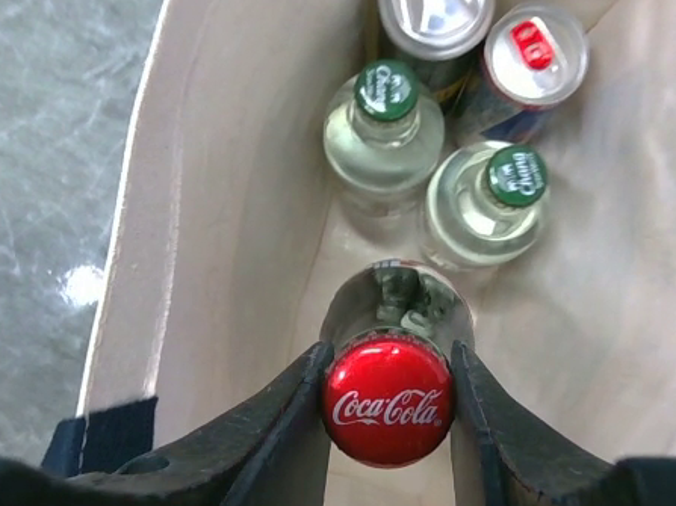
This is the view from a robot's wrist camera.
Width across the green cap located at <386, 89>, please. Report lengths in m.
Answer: I'd estimate 0.027 m.
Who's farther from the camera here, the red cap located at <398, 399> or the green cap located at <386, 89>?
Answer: Looks like the green cap.
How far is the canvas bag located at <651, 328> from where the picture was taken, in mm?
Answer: Around 247 mm.
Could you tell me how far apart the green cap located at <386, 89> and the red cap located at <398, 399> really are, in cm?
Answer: Best guess: 17.8 cm.
